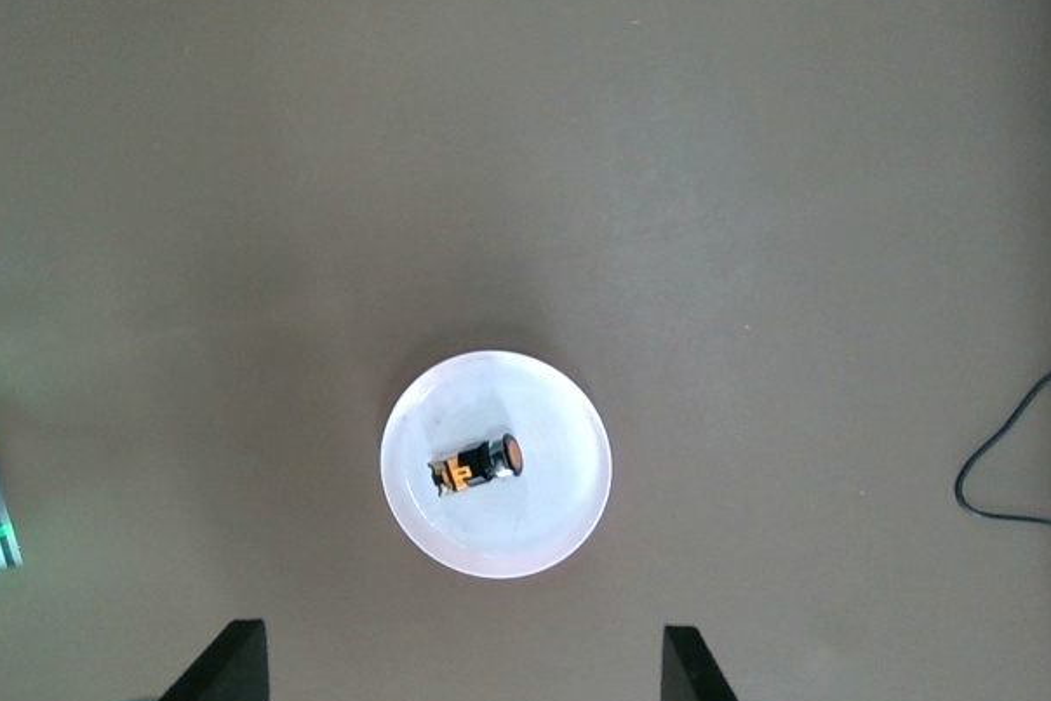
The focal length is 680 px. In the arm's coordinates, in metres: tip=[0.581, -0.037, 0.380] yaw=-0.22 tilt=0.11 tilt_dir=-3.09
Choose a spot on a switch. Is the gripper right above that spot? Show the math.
Switch: at (481, 467)
Going straight down, the gripper lands at: (547, 402)
Offset right in the image ≈ -0.048 m
Offset up in the image ≈ -0.045 m
Image right, in the arm's axes = (cos(yaw), sin(yaw)) = (cos(-0.22), sin(-0.22)) = (0.976, -0.218)
Image up, in the arm's axes = (-sin(yaw), cos(yaw)) = (0.218, 0.976)
Move = offset right × image right + offset up × image up = -0.048 × (0.976, -0.218) + (-0.045) × (0.218, 0.976) = (-0.057, -0.033) m
Goal = tip + move = (0.581, -0.037) + (-0.057, -0.033) = (0.524, -0.070) m
Distance to move = √((-0.057)² + (-0.033)²) = 0.066 m
Lined up (within 0.02 m)? 0.066 ≥ 0.02, so no
